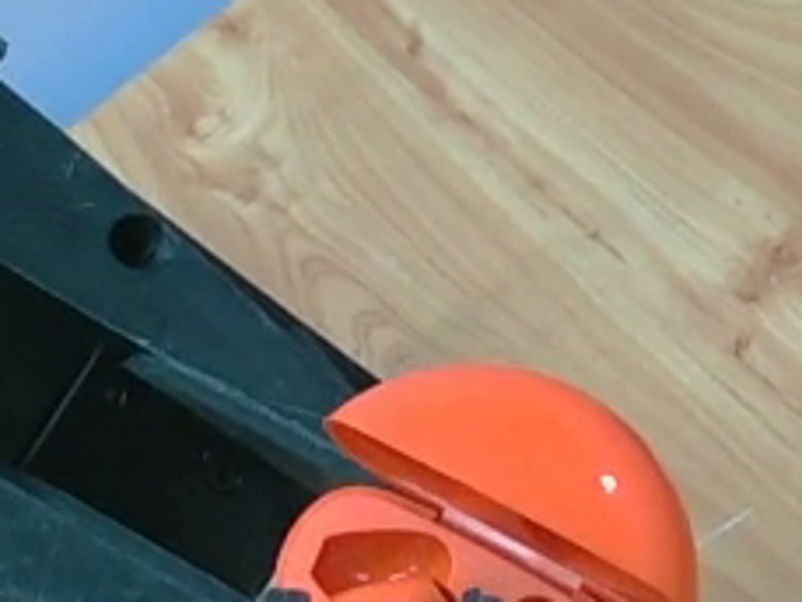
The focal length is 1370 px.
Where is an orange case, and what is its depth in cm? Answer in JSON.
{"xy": [530, 498], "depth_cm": 14.3}
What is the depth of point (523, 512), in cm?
14.3
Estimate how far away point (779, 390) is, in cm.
42.4
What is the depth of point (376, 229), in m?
0.531
